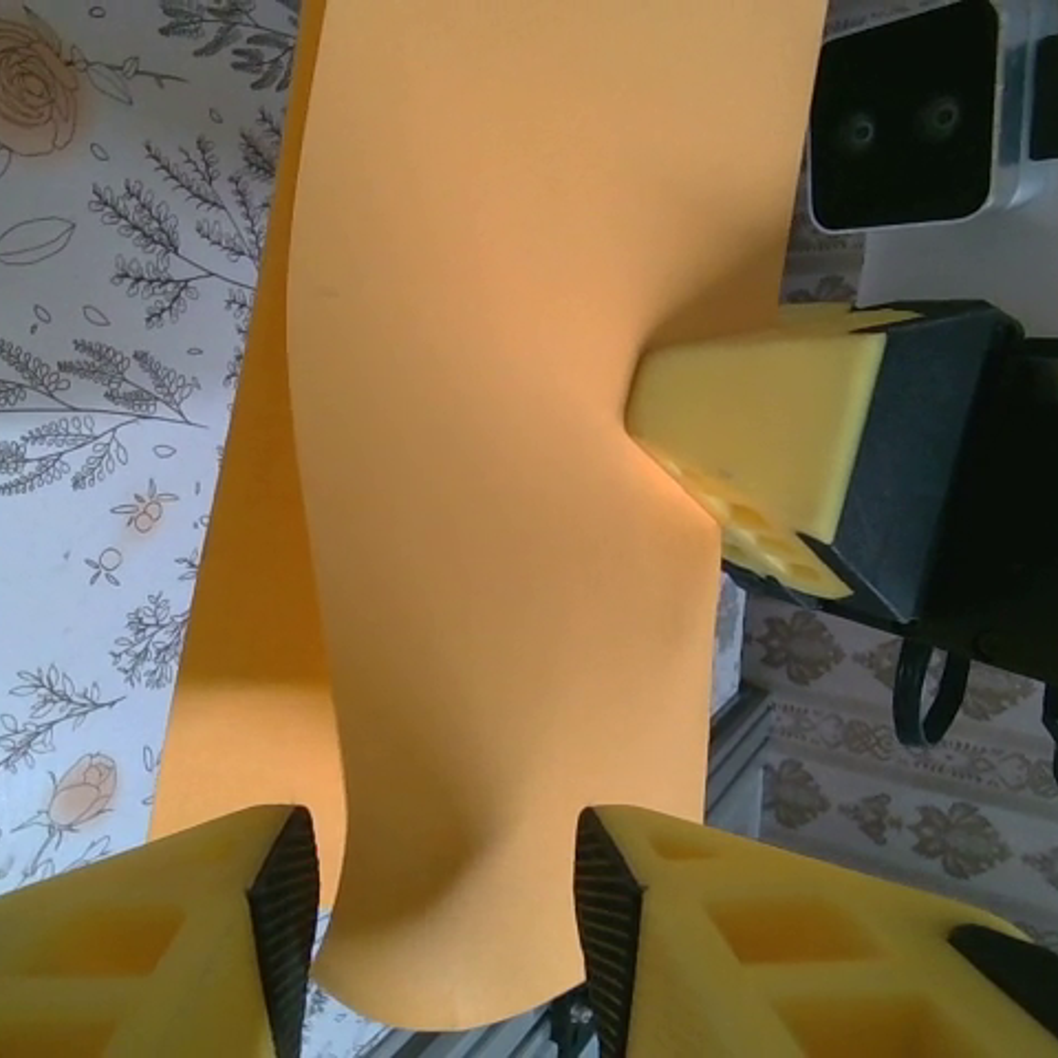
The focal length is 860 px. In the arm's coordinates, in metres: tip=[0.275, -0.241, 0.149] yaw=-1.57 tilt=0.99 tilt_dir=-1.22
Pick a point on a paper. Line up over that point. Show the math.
Paper: at (545, 192)
Where the gripper would land: (206, 760)
Error right in the picture: about 0.047 m
Error up in the picture: about 0.078 m
Picture right, in the arm's axes = (cos(yaw), sin(yaw)) = (cos(-1.57), sin(-1.57)) = (0.001, -1.000)
Picture up, in the arm's axes = (-sin(yaw), cos(yaw)) = (1.000, 0.001)
Move = error right * picture right + error up * picture up = 0.047 * (0.001, -1.000) + 0.078 * (1.000, 0.001) = (0.078, -0.047) m
New position = tip + move = (0.275, -0.241) + (0.078, -0.047) = (0.353, -0.288) m
Length of the move = sqrt(0.078^2 + (-0.047)^2) = 0.091 m
Lined up before the move (within 0.02 m)? 0.091 >= 0.02, so no
